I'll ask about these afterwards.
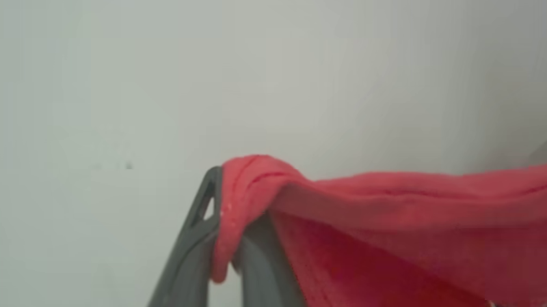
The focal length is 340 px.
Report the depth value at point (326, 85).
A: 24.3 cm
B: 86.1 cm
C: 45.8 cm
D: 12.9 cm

C: 45.8 cm

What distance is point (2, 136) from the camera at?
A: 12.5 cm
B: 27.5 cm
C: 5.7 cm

B: 27.5 cm

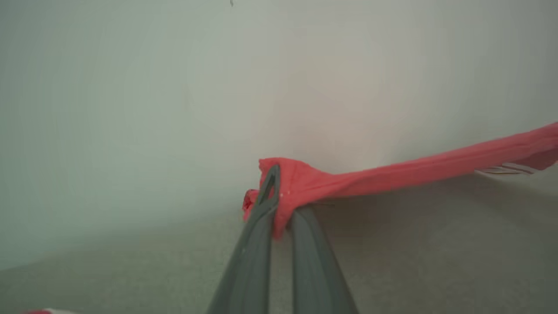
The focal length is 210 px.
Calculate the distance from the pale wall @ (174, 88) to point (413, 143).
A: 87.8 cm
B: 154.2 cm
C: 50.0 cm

C: 50.0 cm

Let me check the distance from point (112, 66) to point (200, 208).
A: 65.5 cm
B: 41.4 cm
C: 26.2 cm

C: 26.2 cm

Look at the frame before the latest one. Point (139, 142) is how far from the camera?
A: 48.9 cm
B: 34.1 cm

B: 34.1 cm

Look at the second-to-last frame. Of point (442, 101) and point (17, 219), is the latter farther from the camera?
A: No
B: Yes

A: No

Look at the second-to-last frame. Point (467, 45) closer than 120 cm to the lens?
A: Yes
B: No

A: Yes

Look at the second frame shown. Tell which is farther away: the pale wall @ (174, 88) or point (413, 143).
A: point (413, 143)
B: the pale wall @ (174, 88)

A: point (413, 143)

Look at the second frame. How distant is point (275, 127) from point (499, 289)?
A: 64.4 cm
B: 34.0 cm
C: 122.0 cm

B: 34.0 cm

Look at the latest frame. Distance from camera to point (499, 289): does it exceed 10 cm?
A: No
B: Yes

B: Yes

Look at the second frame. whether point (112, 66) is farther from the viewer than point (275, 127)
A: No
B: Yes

A: No

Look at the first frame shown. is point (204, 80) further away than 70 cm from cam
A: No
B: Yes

A: No

